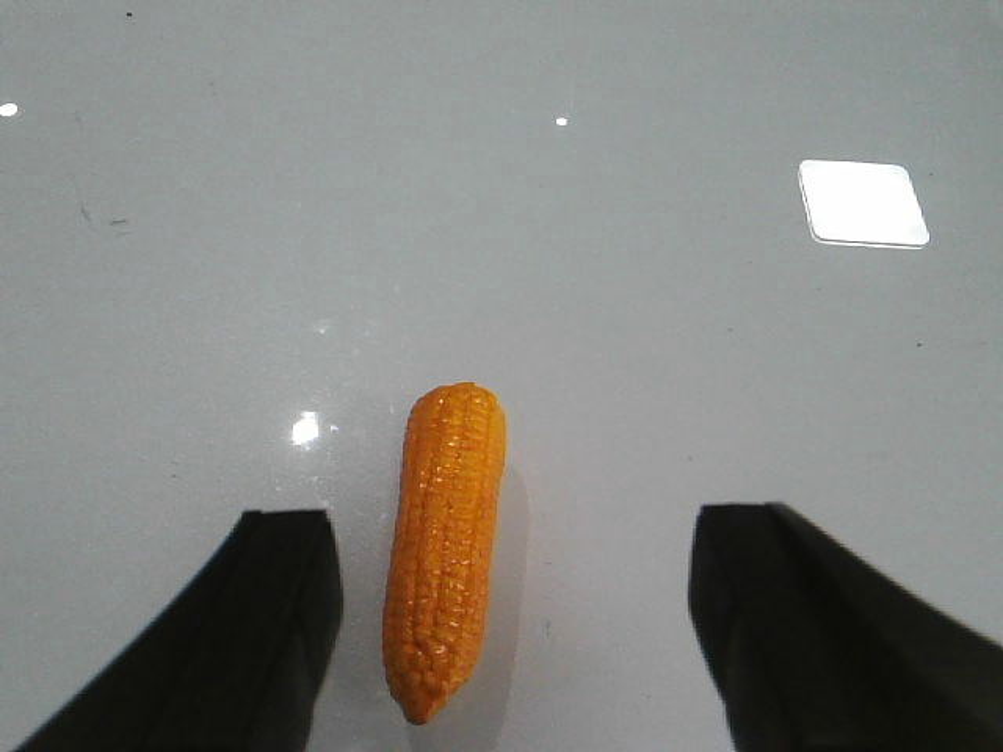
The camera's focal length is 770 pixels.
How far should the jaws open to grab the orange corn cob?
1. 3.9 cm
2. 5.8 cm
1
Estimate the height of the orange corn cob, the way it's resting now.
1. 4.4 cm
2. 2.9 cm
1
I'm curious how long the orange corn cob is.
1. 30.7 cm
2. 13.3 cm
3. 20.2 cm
2
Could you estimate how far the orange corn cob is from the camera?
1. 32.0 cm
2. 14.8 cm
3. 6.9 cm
1
